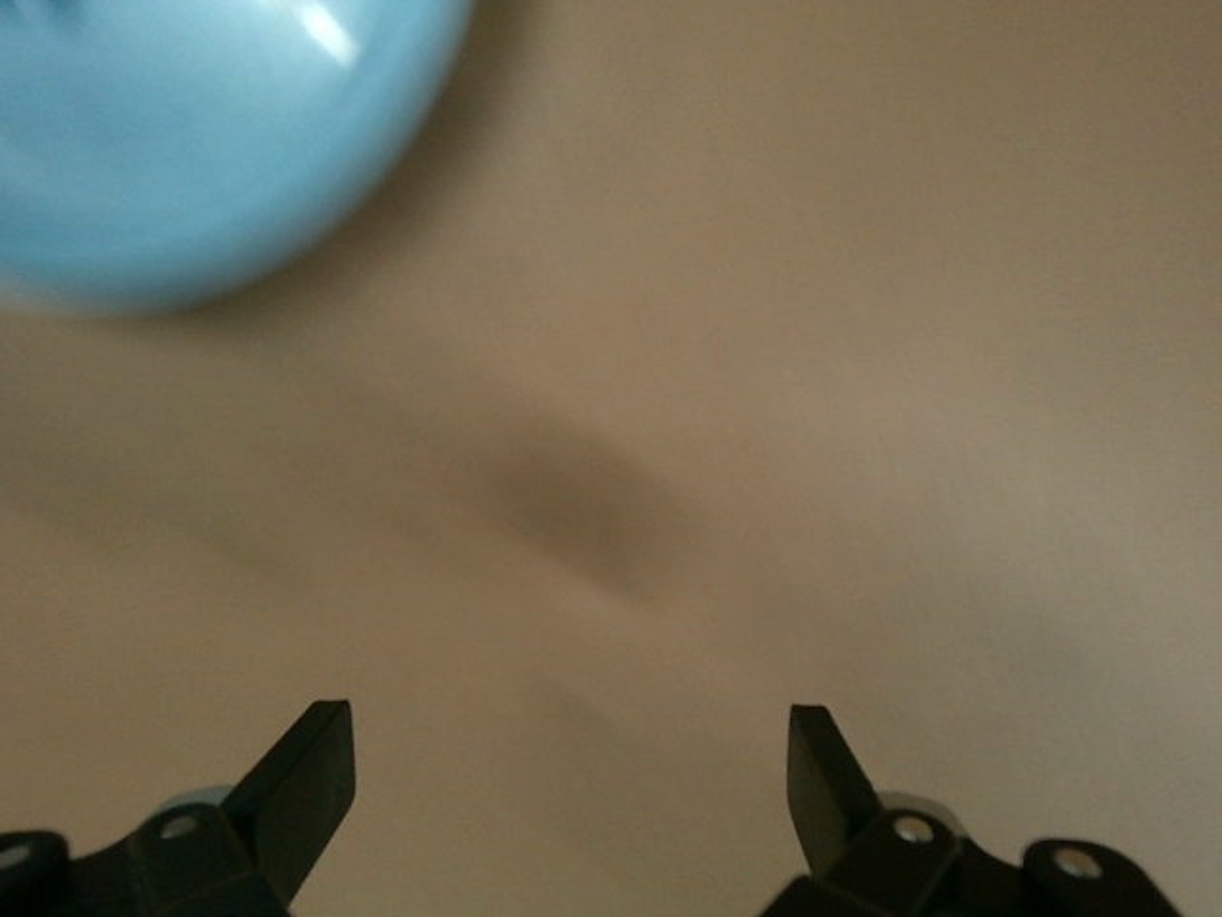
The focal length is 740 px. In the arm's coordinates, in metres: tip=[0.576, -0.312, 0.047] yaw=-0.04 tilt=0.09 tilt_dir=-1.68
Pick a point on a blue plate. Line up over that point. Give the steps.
Blue plate: pixel (172, 134)
Going straight down, the gripper lands at: (583, 646)
Offset right in the image ≈ -0.099 m
Offset up in the image ≈ 0.141 m
Image right, in the arm's axes = (cos(yaw), sin(yaw)) = (cos(-0.04), sin(-0.04)) = (0.999, -0.040)
Image up, in the arm's axes = (-sin(yaw), cos(yaw)) = (0.040, 0.999)
Move = offset right × image right + offset up × image up = -0.099 × (0.999, -0.040) + 0.141 × (0.040, 0.999) = (-0.093, 0.145) m
Goal = tip + move = (0.576, -0.312) + (-0.093, 0.145) = (0.483, -0.167) m
Distance to move = √((-0.093)² + 0.145²) = 0.172 m
Already lined up (within 0.02 m)? 0.172 ≥ 0.02, so no
